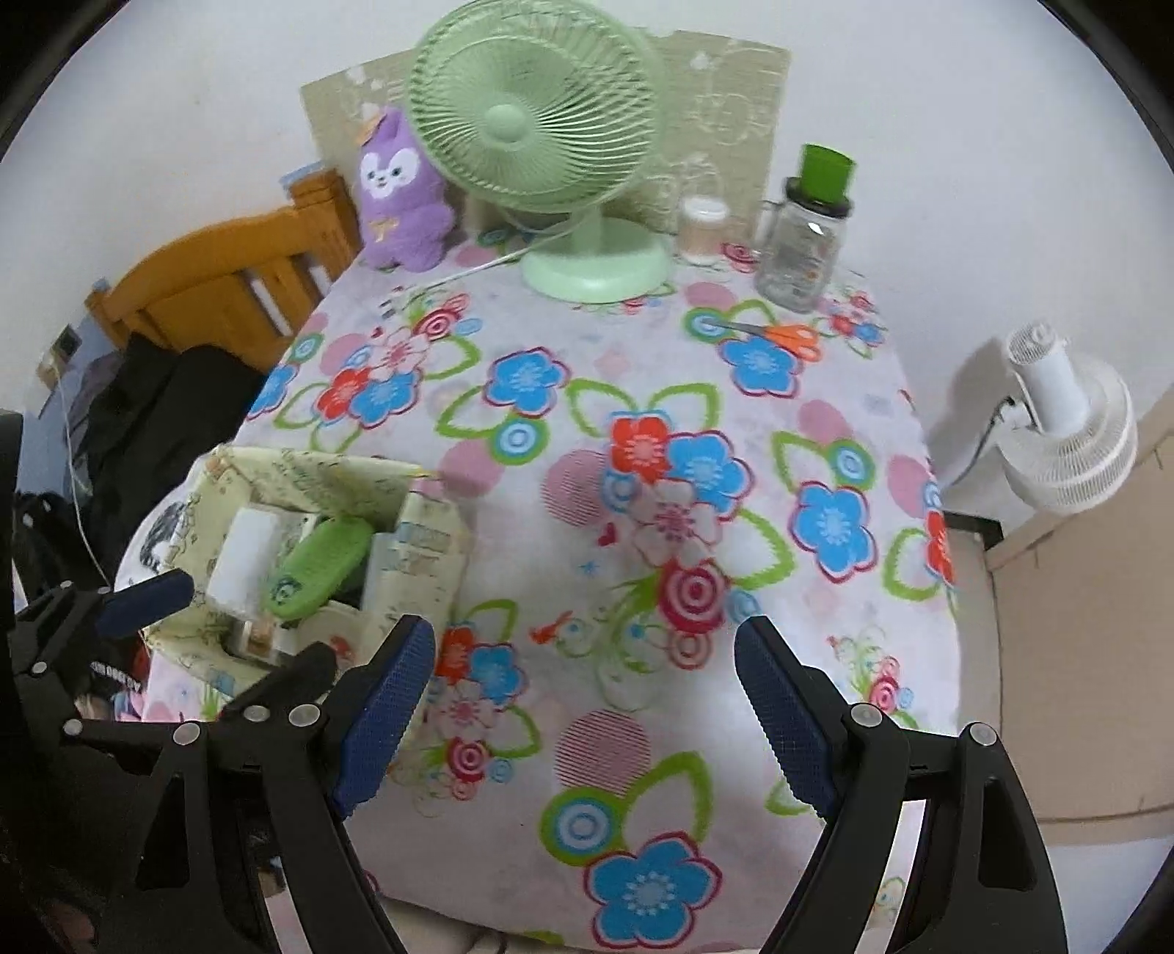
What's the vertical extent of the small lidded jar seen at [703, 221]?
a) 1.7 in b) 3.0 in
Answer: b
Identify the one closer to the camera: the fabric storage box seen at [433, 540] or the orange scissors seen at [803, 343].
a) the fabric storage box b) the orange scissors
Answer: a
